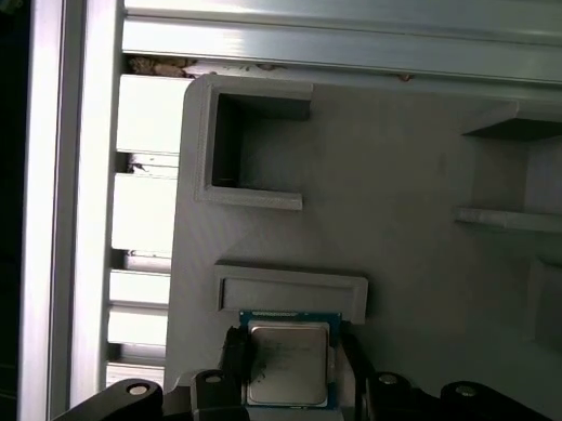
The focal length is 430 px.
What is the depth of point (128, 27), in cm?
17.2
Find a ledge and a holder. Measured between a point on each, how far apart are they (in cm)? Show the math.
Ledge: pixel (291, 294), depth ≈ 16.1 cm
Holder: pixel (415, 215), depth ≈ 16.6 cm
Gap in the image plane ≈ 5.7 cm
Depth gap = 16.6 − 16.1 = 0.5 cm
Total distance = √(gap in the image plane² + depth gap²) = √(5.7² + 0.5²) = 5.7 cm
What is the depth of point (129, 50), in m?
0.17
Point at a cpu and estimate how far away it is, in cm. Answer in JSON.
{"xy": [287, 364], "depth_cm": 15.6}
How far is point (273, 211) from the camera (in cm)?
16.7
